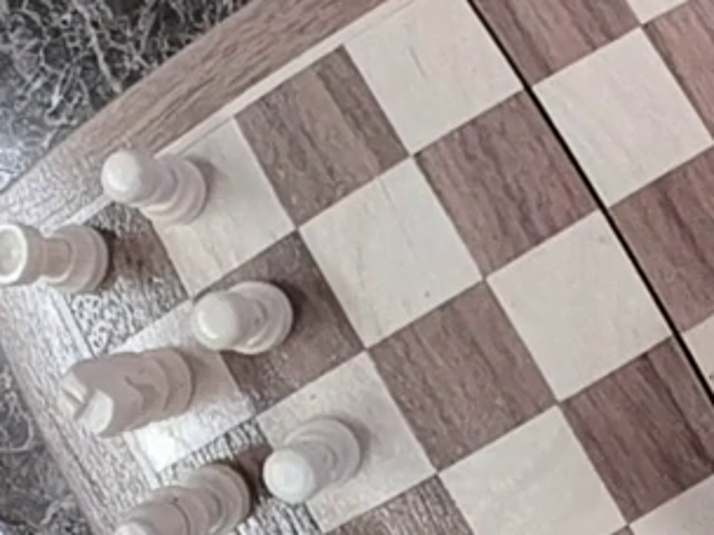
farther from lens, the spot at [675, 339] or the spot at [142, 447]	spot at [142, 447]
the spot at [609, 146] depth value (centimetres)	16.3
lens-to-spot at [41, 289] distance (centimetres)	19.2
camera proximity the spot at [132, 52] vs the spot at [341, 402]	spot at [341, 402]
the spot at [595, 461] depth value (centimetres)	16.0
